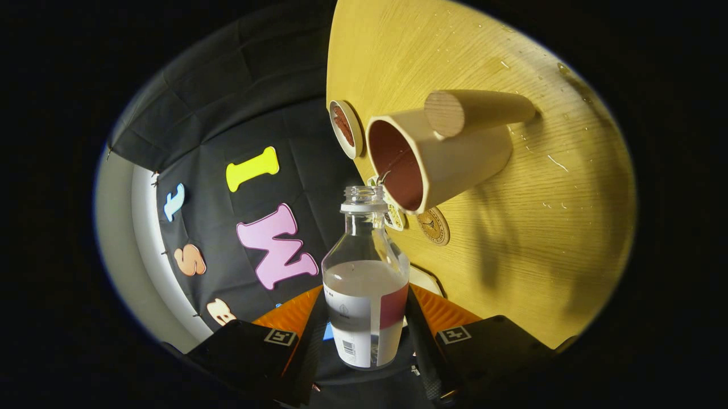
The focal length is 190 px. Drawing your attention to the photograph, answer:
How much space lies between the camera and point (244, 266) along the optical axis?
2.307 feet

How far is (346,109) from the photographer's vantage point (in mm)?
425

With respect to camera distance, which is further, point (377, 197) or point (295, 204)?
point (295, 204)

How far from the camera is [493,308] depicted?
25.2cm

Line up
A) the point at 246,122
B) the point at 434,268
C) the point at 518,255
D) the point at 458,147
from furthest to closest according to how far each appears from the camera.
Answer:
the point at 246,122 > the point at 434,268 > the point at 518,255 > the point at 458,147

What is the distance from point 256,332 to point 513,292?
1.065 ft

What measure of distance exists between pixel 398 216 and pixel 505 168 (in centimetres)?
33.4

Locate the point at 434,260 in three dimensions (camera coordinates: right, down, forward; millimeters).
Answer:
(159, 136, 422)

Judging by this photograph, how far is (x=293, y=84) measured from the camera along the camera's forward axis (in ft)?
2.316

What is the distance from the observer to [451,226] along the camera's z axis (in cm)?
30.5

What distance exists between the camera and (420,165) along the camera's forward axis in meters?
0.117

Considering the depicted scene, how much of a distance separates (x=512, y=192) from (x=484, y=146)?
8.5 cm

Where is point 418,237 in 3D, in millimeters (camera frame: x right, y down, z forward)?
(122, 72, 451)

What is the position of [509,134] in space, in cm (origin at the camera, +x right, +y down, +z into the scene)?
(14.2, -8.9, 13.2)

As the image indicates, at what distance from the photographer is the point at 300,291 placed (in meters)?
0.712

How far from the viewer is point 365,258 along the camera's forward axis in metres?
0.112

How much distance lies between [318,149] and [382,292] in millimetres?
853

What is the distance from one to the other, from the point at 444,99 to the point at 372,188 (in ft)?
0.255

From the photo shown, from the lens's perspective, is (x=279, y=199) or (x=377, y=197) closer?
(x=377, y=197)

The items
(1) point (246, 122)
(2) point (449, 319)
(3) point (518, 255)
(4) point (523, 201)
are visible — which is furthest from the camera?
(1) point (246, 122)

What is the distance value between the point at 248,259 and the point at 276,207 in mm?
317

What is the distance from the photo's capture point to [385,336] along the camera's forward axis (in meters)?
0.107

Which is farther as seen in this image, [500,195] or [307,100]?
[307,100]
